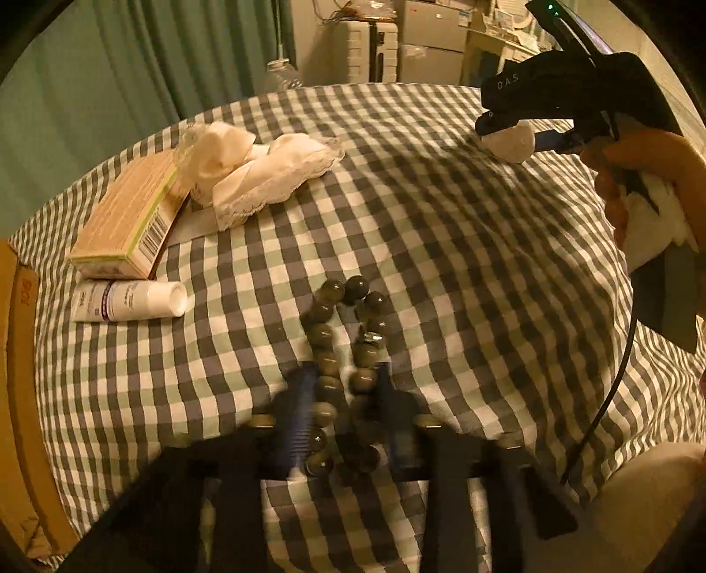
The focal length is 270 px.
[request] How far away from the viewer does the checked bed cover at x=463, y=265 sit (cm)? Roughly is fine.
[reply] About 13 cm
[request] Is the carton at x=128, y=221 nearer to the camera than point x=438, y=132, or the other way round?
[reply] The carton at x=128, y=221
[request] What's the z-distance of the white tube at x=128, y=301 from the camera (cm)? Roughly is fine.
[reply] About 12 cm
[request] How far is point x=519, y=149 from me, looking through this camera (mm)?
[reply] About 164 mm
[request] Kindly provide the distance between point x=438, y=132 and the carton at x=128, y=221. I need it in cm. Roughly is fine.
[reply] About 24 cm
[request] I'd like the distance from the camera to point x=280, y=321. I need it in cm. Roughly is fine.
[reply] About 12 cm
